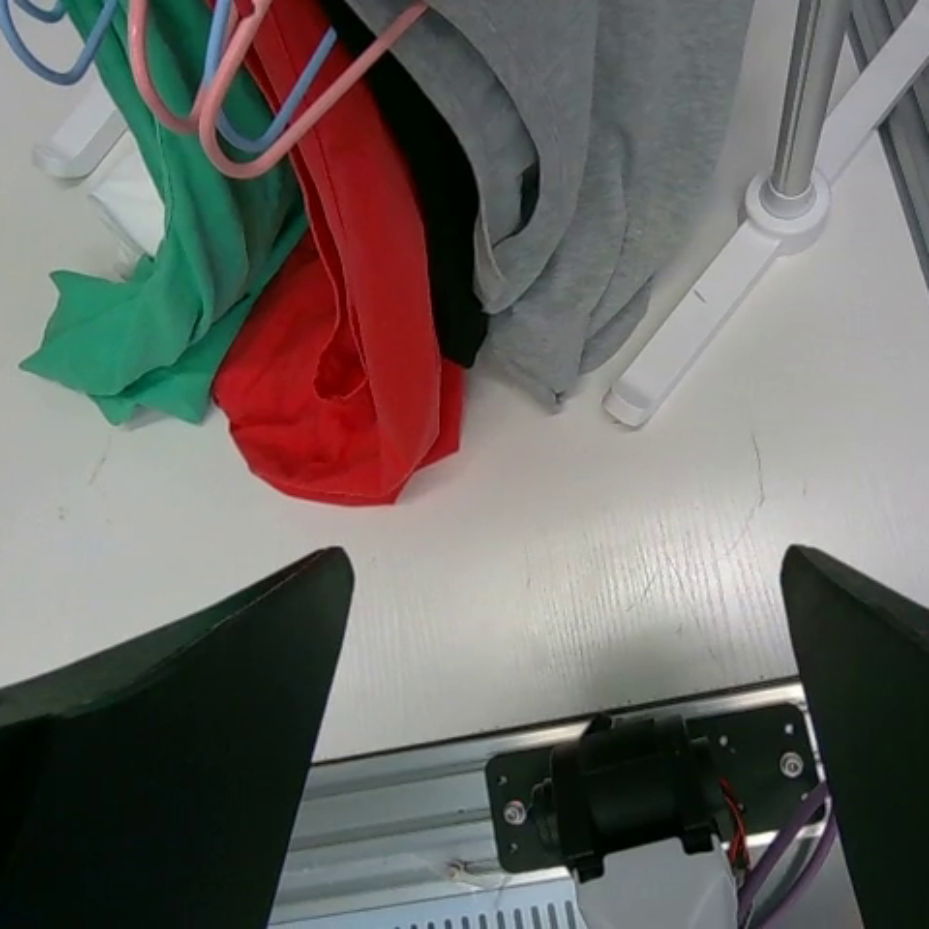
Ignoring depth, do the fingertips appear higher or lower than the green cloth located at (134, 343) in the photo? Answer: In the photo, the fingertips appear lower than the green cloth located at (134, 343).
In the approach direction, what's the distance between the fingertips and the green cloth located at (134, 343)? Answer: Looking down the gripper's axis, the fingertips are behind the green cloth located at (134, 343) by 291 mm.
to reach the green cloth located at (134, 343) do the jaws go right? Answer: no
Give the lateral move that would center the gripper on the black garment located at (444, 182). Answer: The TCP must translate sideways to align with the black garment located at (444, 182), by 57 mm left.
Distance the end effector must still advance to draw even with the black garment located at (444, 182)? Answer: Depth-wise, along the approach, the black garment located at (444, 182) lies in front of the fingers by 243 mm.
